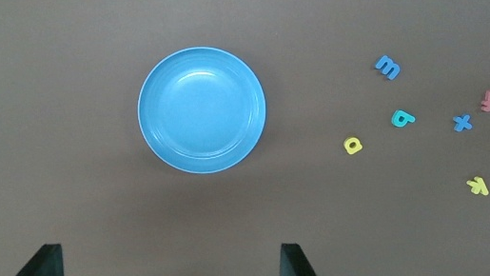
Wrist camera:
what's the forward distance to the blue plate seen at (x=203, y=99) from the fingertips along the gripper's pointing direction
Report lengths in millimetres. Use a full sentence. Depth-wise, along the approach, the blue plate seen at (x=203, y=99) lies in front of the fingers by 428 millimeters.
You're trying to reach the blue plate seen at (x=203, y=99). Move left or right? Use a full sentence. In the photo, the blue plate seen at (x=203, y=99) is found to the right of the gripper.
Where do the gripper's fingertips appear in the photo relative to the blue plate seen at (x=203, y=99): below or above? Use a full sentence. In the photo, the gripper's fingertips are below the blue plate seen at (x=203, y=99).
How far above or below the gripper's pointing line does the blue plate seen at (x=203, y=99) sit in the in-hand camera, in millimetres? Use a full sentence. According to the wrist camera, the blue plate seen at (x=203, y=99) sits relative to the claw's center line at 46 millimeters up.
